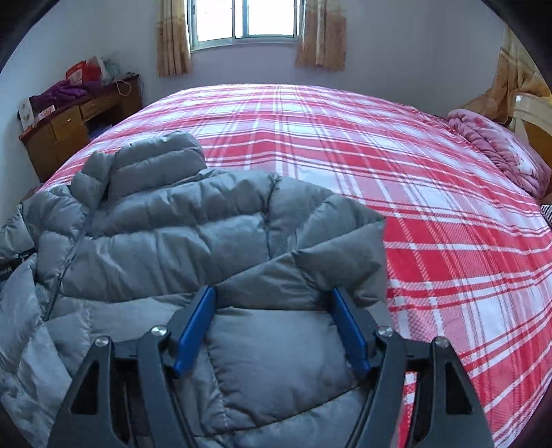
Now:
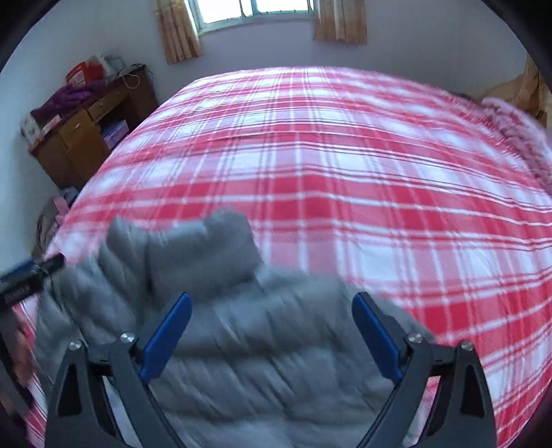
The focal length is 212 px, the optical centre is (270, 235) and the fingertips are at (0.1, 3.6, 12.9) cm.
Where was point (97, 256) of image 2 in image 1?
[68, 184]
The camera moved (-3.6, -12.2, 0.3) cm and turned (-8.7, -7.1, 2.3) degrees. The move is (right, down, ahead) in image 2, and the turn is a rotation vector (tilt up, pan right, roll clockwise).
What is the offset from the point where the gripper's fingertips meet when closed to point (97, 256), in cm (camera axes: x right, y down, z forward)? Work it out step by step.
Same point in image 1: (68, 184)
Lens distortion: too large to triangulate
Estimated depth: about 20.6 cm
Right of the camera: about -22.5 cm
Down from the camera: about 2.7 cm
From the fingertips = (right, down, depth) - fingertips = (-22.5, 2.7, 20.6) - (0.1, 3.6, 12.9) = (-22.6, -0.9, 7.7) cm
Is that point where the fingertips would close? no
